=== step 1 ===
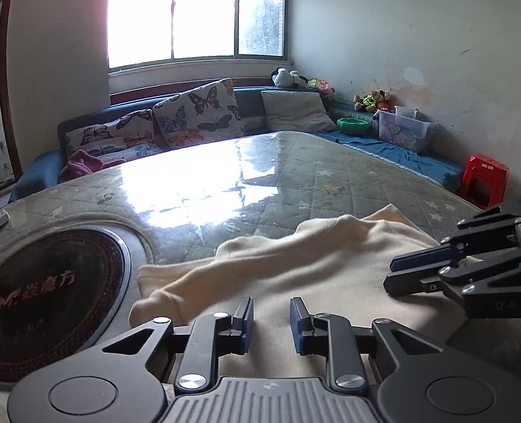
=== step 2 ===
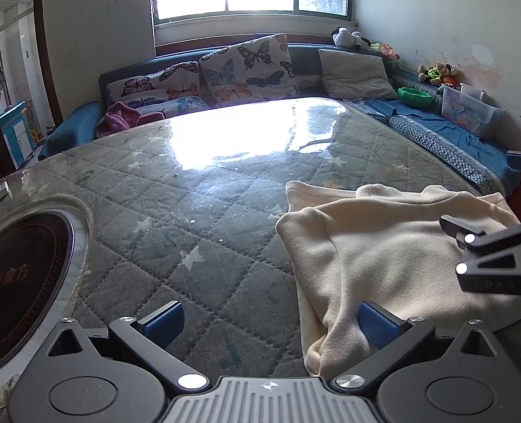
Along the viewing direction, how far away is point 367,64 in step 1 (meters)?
2.05 metres.
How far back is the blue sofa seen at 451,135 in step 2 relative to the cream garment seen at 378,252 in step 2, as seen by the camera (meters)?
1.08 metres.
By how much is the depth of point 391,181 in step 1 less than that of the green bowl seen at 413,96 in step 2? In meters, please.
1.15 metres.
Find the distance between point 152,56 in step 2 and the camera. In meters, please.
1.53 metres.
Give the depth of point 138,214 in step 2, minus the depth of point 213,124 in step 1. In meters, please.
-1.54 metres.
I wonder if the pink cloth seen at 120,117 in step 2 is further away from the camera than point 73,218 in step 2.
Yes.
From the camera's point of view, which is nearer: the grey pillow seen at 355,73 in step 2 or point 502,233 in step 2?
Point 502,233 in step 2.
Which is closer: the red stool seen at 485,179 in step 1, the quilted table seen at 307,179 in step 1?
The quilted table.
